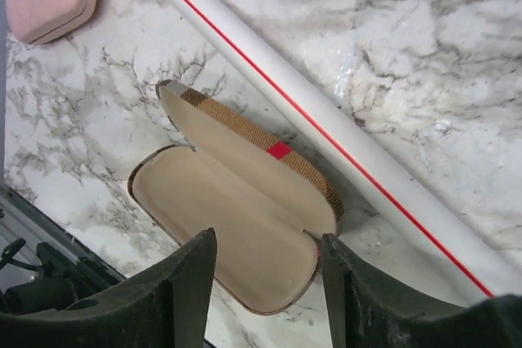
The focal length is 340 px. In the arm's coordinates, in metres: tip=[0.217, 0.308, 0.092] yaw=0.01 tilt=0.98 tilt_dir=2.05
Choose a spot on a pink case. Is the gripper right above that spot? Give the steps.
Pink case: pixel (43, 13)
Going straight down, the gripper lands at: (323, 228)
Gap right in the image ≈ -0.293 m
Gap up in the image ≈ 0.200 m
Image right, in the arm's axes = (cos(yaw), sin(yaw)) = (cos(0.01), sin(0.01)) = (1.000, 0.010)
Image up, in the arm's axes = (-sin(yaw), cos(yaw)) = (-0.010, 1.000)
Move = gap right * image right + gap up * image up = -0.293 * (1.000, 0.010) + 0.200 * (-0.010, 1.000) = (-0.295, 0.197) m
New position = tip + move = (0.217, 0.308) + (-0.295, 0.197) = (-0.078, 0.505) m
Distance to move = sqrt((-0.295)^2 + 0.197^2) = 0.355 m
Lined up (within 0.02 m)? 0.355 >= 0.02, so no
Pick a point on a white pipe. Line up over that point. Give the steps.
White pipe: pixel (465, 260)
Going straight down, the gripper lands at: (323, 228)
Gap right in the image ≈ 0.072 m
Gap up in the image ≈ -0.011 m
Image right, in the arm's axes = (cos(yaw), sin(yaw)) = (cos(0.01), sin(0.01)) = (1.000, 0.010)
Image up, in the arm's axes = (-sin(yaw), cos(yaw)) = (-0.010, 1.000)
Move = gap right * image right + gap up * image up = 0.072 * (1.000, 0.010) + (-0.011) * (-0.010, 1.000) = (0.072, -0.010) m
New position = tip + move = (0.217, 0.308) + (0.072, -0.010) = (0.289, 0.298) m
Distance to move = sqrt(0.072^2 + (-0.010)^2) = 0.073 m
Lined up before the move (within 0.02 m)? 0.073 >= 0.02, so no
